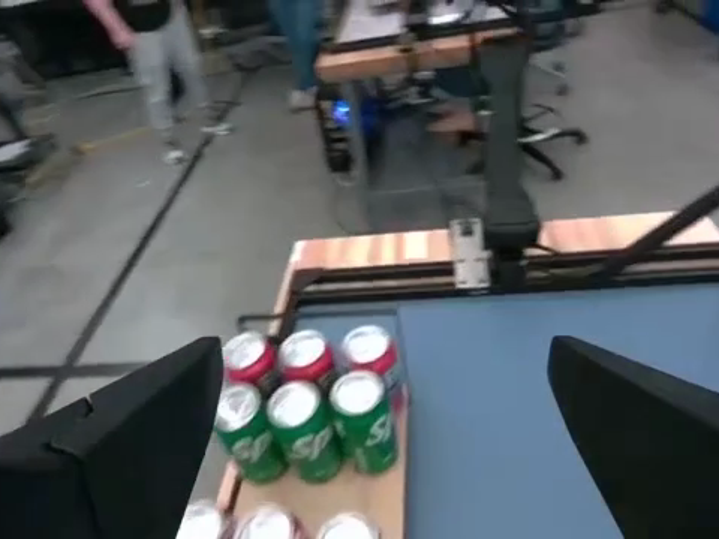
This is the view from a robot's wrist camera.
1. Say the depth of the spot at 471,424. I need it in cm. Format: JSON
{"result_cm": 64.3}
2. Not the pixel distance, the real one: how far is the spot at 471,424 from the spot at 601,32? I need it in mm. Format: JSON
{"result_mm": 4195}
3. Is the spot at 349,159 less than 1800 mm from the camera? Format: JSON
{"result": false}
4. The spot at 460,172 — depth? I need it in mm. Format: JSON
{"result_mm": 2390}
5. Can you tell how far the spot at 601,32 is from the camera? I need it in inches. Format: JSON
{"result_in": 151.6}
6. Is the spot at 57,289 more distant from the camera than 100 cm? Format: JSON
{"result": true}
